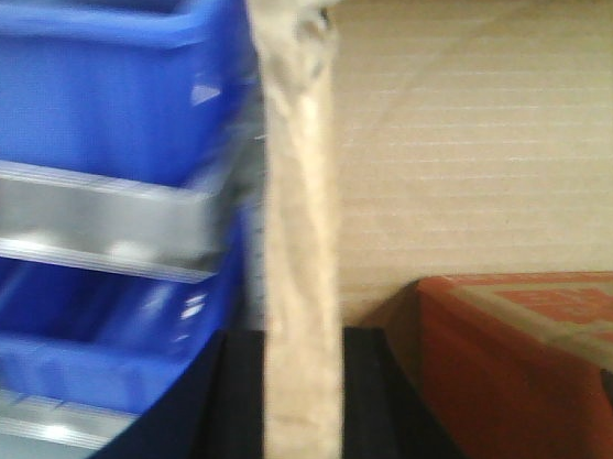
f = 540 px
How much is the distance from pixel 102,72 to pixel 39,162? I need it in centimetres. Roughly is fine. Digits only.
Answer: 13
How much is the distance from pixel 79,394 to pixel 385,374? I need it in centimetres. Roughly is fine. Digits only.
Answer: 93
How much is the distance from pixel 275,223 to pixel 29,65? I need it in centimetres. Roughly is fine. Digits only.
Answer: 44
